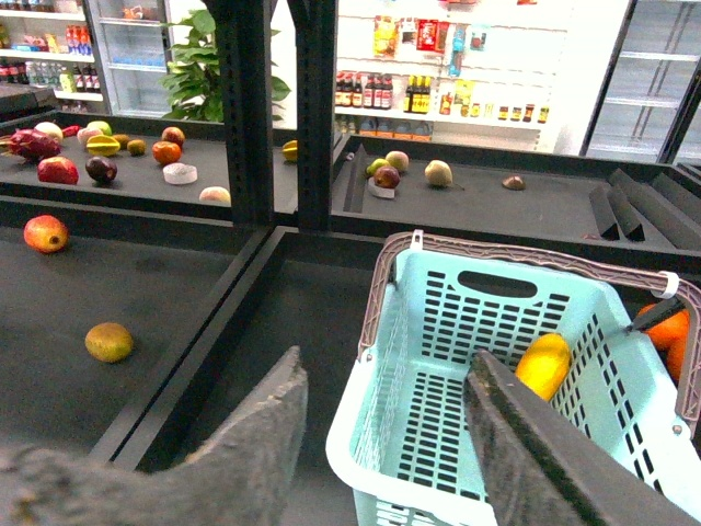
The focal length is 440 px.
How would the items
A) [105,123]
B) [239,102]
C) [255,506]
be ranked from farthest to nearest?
[105,123] → [239,102] → [255,506]

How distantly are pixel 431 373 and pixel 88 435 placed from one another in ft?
1.548

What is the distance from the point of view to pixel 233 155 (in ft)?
2.871

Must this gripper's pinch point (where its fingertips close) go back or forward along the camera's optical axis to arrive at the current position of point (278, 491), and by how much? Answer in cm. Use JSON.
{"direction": "back", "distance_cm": 2.5}

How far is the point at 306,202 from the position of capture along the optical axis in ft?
3.050

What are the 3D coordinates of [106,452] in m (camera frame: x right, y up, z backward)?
(-0.262, -0.197, -0.467)

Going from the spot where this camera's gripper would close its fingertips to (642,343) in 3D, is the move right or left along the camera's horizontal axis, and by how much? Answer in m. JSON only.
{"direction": "right", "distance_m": 0.291}

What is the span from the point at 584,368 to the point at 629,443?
13.8cm

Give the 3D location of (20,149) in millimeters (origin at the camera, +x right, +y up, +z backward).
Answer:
(-1039, 376, -1363)

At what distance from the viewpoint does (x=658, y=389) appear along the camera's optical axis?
0.394 metres

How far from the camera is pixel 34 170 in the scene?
1.344m

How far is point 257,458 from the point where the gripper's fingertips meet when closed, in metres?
0.044

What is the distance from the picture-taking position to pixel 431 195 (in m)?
1.316

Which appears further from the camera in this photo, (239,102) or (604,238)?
(604,238)

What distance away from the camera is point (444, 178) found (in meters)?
1.357

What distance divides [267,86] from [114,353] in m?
0.547

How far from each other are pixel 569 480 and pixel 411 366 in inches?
24.63

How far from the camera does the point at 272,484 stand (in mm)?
70

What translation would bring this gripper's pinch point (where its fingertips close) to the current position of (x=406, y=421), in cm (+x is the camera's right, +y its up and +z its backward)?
(6.8, -18.5, -48.9)

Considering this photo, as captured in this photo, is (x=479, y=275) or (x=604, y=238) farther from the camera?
(x=604, y=238)

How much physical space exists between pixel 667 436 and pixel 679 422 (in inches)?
0.70

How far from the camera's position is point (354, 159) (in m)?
1.559

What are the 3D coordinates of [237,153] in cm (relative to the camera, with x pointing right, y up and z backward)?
(-22.6, 23.0, -87.1)

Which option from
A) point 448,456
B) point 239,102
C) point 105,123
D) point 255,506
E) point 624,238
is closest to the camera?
point 255,506

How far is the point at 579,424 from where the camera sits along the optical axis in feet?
1.687

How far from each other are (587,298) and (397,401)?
29.0 centimetres
